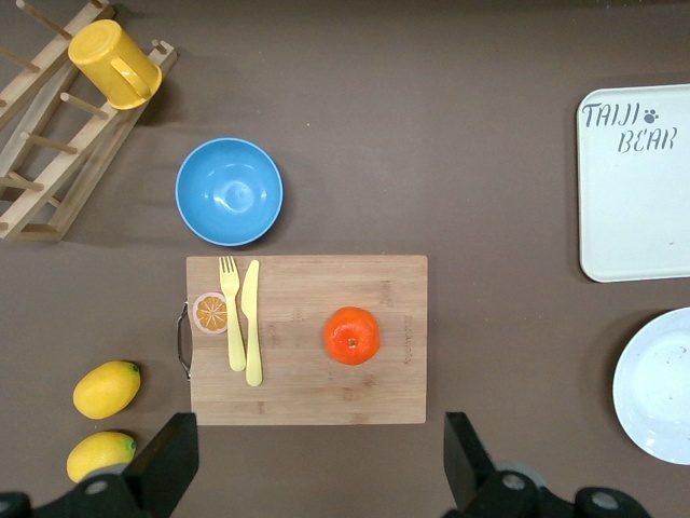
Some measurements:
<question>Would you advise leaving a bigger empty area for the orange located at (350, 334) than for the blue bowl located at (229, 188) on a desk?</question>
<answer>No</answer>
<question>If the blue bowl located at (229, 188) and the orange located at (350, 334) were each packed in a box cut exactly to size, which box would the orange located at (350, 334) go into, the bigger box or the smaller box?</question>
<answer>The smaller box</answer>
